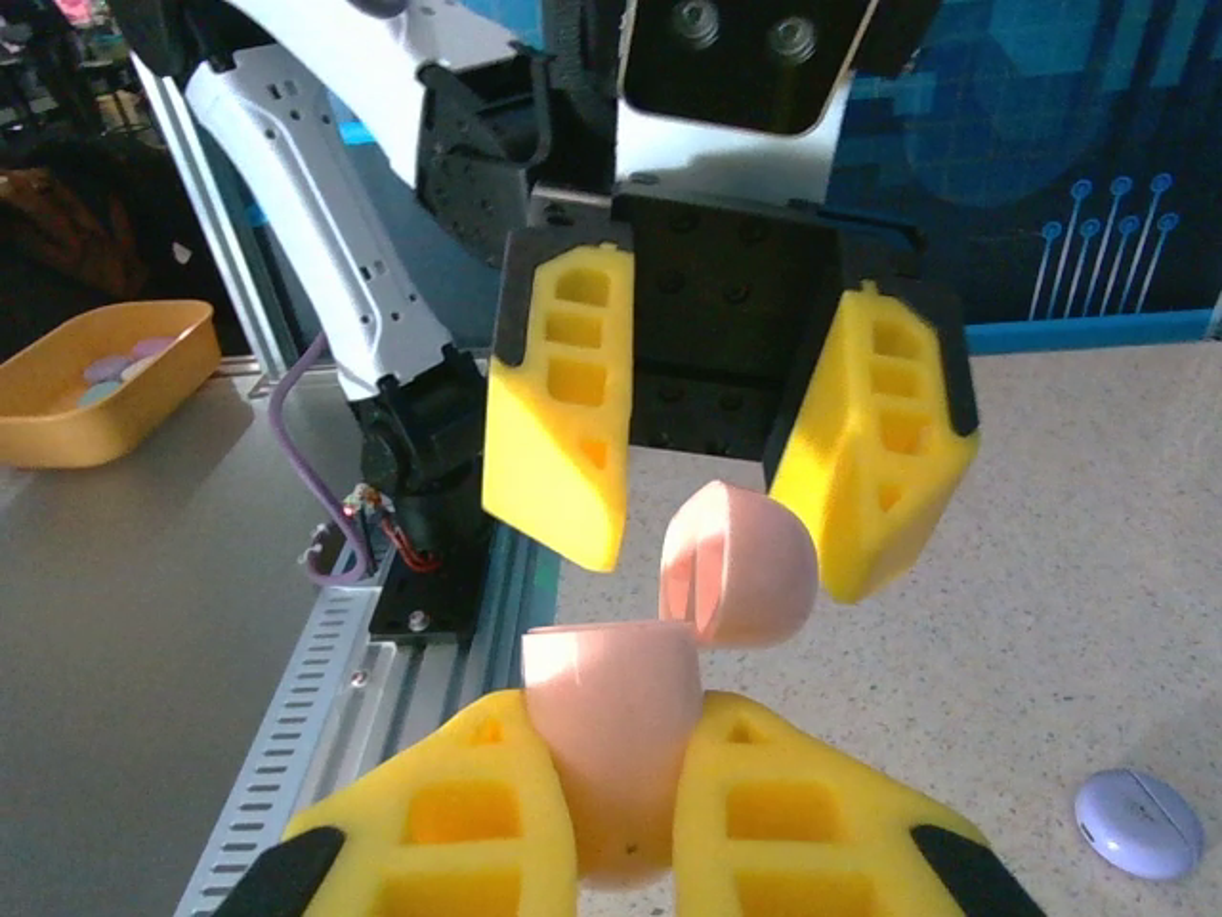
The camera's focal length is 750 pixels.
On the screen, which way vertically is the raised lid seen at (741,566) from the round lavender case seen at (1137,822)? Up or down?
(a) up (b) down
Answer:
a
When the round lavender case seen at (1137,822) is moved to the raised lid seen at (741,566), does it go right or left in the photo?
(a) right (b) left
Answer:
b
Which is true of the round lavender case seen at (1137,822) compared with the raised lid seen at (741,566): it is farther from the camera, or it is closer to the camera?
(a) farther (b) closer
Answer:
a
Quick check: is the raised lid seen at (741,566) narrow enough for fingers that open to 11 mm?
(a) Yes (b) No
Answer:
b
